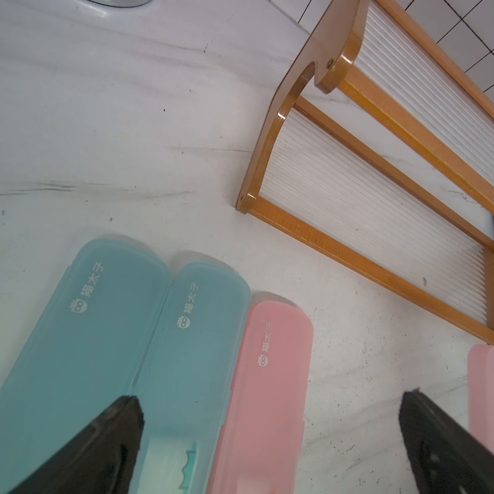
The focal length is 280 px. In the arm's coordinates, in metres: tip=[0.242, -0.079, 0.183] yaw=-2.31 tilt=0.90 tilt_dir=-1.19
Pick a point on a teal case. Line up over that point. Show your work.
Teal case: at (184, 381)
Where the gripper would land: (167, 370)
Gap right in the image ≈ 0.014 m
Gap up in the image ≈ -0.008 m
Image right, in the arm's axes = (cos(yaw), sin(yaw)) = (cos(-2.31), sin(-2.31)) = (-0.674, -0.739)
Image up, in the arm's axes = (-sin(yaw), cos(yaw)) = (0.739, -0.674)
Move = gap right * image right + gap up * image up = 0.014 * (-0.674, -0.739) + (-0.008) * (0.739, -0.674) = (-0.015, -0.005) m
New position = tip + move = (0.242, -0.079) + (-0.015, -0.005) = (0.227, -0.084) m
Distance to move = sqrt((-0.015)^2 + (-0.005)^2) = 0.016 m
Lined up before the move (within 0.02 m)? 0.016 < 0.02, so yes
